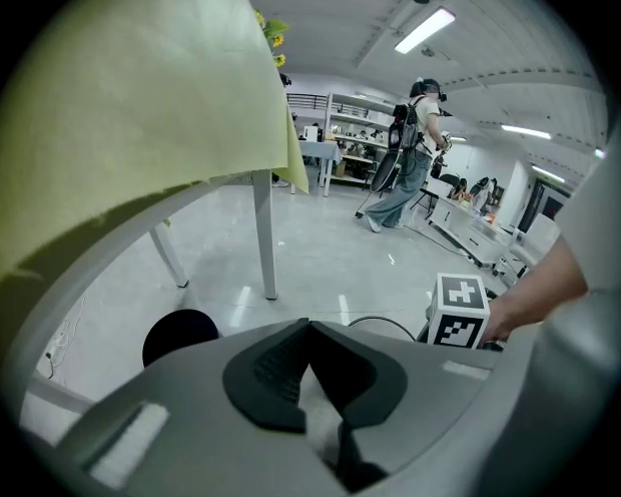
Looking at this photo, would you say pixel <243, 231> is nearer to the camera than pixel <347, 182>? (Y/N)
Y.
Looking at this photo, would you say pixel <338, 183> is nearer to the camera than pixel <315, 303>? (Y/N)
N.
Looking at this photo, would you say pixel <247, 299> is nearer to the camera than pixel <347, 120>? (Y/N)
Y.
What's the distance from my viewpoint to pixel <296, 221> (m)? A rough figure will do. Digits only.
1.4
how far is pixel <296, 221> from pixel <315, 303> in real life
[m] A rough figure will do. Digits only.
0.9
